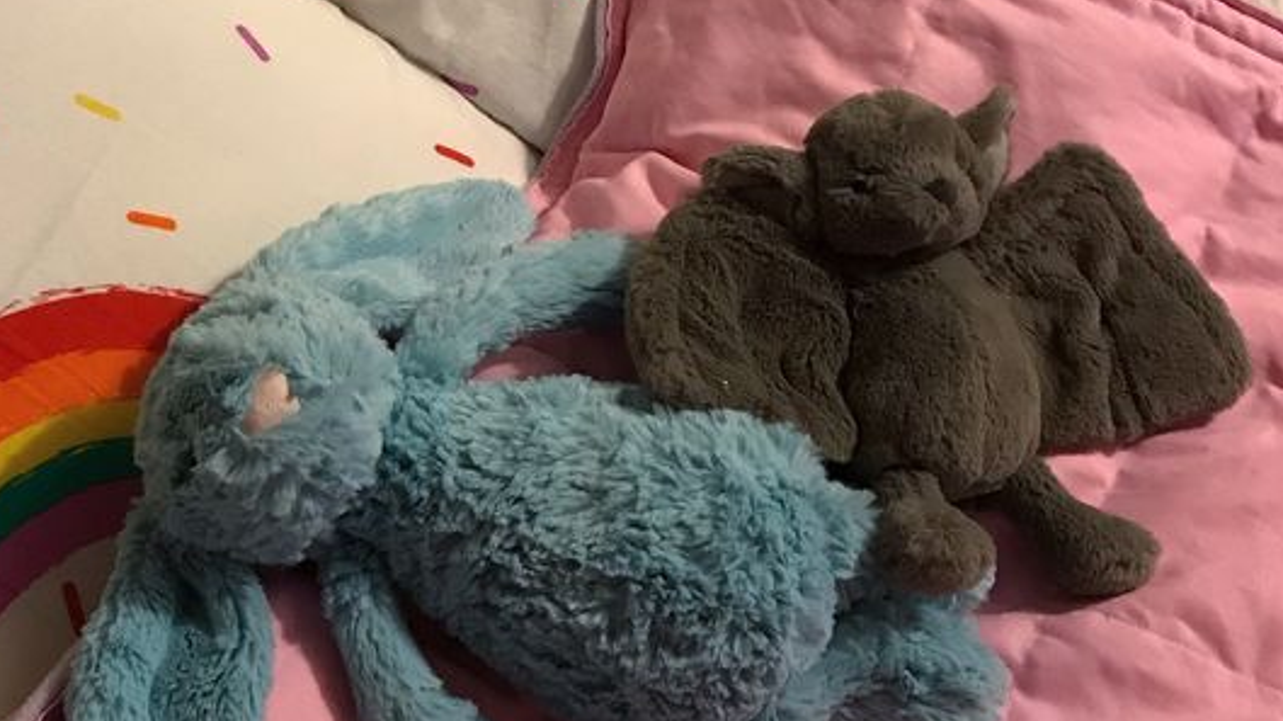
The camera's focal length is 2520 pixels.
Let's figure out how wide the gray stuffed animal at pixel <937, 326> is.

~18.7 cm

What distance is the blue stuffed bunny at pixel <481, 544> from the camera at?

~77.9 cm

For the log: distance between the blue stuffed bunny at pixel <481, 544> and the gray stuffed animal at pixel <937, 326>?

~16.2 cm

